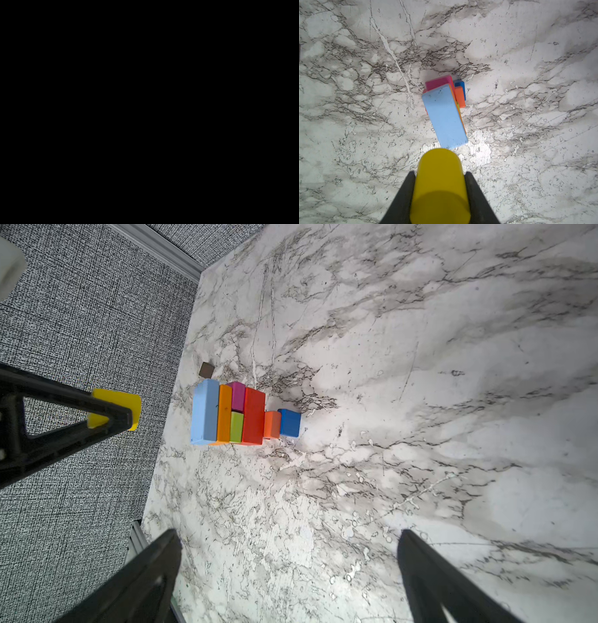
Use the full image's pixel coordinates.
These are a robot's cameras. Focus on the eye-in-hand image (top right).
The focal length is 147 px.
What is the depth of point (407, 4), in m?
0.236
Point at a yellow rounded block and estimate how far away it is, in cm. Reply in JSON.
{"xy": [439, 184], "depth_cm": 7.2}
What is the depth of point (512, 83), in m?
0.260
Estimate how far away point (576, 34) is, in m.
0.244
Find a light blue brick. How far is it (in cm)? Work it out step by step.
Pixel: (444, 118)
Opposite edges: (434, 89), (456, 147)
Span in the image = √((456 - 434)² + (147 - 89)²) = 62 px
True span ≈ 6.1 cm
Distance from the camera = focal length × true span / span in the image = 147 × 6.1 / 62 = 14.5 cm
